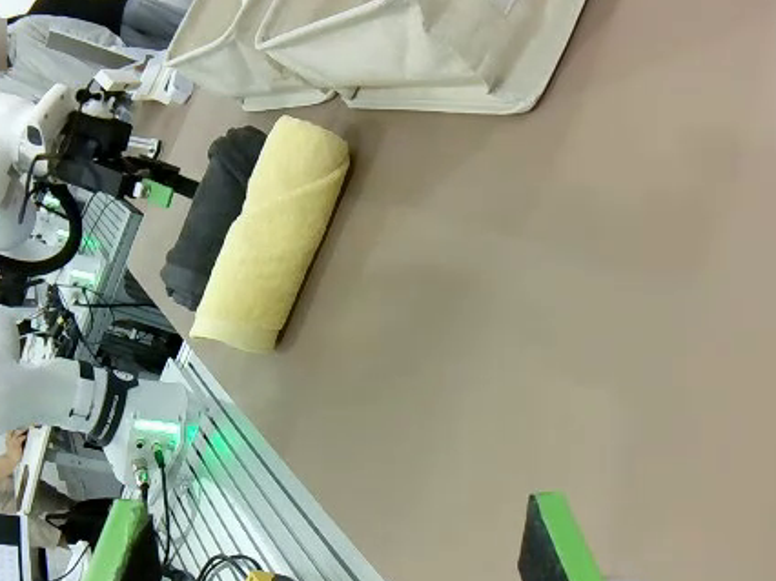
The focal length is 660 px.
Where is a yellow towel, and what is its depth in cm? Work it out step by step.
Pixel: (297, 181)
Edge pixels: (229, 345), (319, 128)
Size in pixels = √((319 − 229)² + (345 − 128)²) = 235 px
True size ≈ 20.8 cm
Distance = focal length × true size / size in pixels = 660 × 20.8 / 235 = 58.4 cm
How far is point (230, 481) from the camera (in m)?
0.908
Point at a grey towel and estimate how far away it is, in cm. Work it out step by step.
Pixel: (215, 208)
Edge pixels: (176, 302), (246, 126)
Size in pixels = √((246 − 176)² + (302 − 126)²) = 189 px
True size ≈ 21.0 cm
Distance = focal length × true size / size in pixels = 660 × 21.0 / 189 = 73.3 cm
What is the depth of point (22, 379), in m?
0.896
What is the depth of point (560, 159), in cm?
39.5
